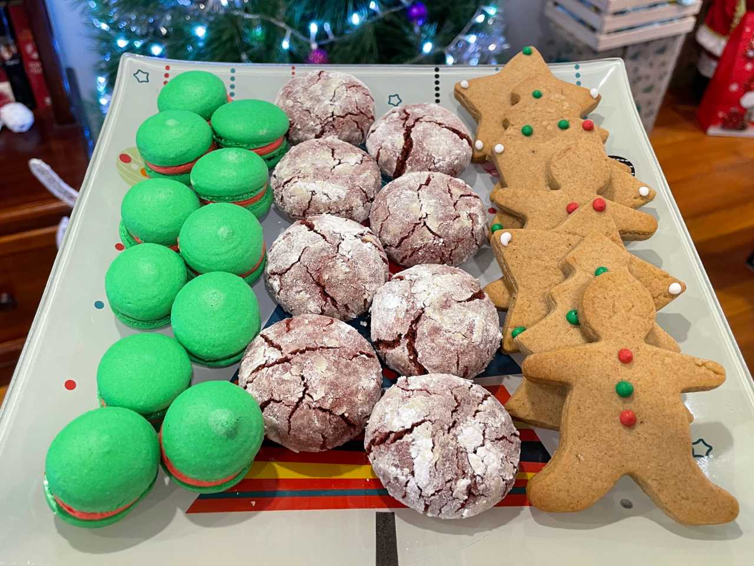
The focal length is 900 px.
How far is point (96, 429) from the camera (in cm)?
31.2
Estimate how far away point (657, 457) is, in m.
0.329
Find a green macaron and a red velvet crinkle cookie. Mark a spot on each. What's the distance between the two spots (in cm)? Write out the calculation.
Green macaron: at (101, 467), depth ~ 30.7 cm
Red velvet crinkle cookie: at (443, 446), depth ~ 32.9 cm
Difference in the image plane ~ 11.8 cm
Depth difference = 32.9 - 30.7 = 2.2 cm
Straight-line distance = sqrt(difference in the image plane**2 + depth difference**2) = sqrt(11.8**2 + 2.2**2) = 12.0 cm
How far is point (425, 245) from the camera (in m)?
0.400
